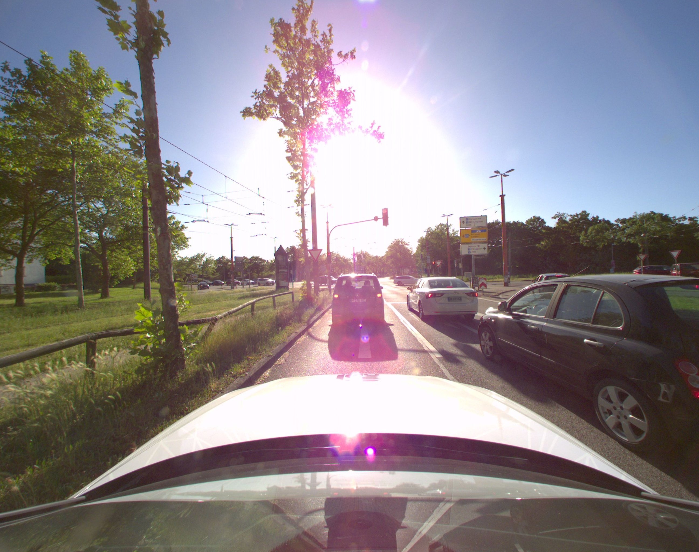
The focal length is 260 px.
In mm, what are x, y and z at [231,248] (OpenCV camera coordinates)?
(-24076, -4971, 51333)

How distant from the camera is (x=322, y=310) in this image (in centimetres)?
1083

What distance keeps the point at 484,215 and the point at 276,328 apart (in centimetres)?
2091

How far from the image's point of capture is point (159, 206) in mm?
3593

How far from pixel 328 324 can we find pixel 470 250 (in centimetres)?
1784

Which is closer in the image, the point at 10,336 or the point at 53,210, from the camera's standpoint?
the point at 10,336

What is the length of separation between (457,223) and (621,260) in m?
58.7

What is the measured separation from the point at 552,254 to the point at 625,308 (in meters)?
74.3

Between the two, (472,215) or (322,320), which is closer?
(322,320)

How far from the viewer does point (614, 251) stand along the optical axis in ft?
184

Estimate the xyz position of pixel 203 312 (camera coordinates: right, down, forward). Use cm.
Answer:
(-685, 170, 1190)

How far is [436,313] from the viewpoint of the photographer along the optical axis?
8.17 m

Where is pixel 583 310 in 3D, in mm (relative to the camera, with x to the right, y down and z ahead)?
(2937, 451, 3347)

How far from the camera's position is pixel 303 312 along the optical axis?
8.83 metres

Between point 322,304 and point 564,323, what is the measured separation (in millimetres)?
10730

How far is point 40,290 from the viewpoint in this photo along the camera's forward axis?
35.3 meters

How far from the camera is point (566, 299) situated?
3.25 metres

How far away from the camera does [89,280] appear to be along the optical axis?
36.0 m

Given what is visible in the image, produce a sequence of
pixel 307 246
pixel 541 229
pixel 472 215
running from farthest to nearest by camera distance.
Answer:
1. pixel 541 229
2. pixel 472 215
3. pixel 307 246

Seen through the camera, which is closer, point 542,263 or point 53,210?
point 53,210

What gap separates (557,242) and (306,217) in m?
70.2

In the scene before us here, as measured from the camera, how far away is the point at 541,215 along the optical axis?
215 feet

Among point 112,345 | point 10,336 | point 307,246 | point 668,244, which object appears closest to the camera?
point 112,345
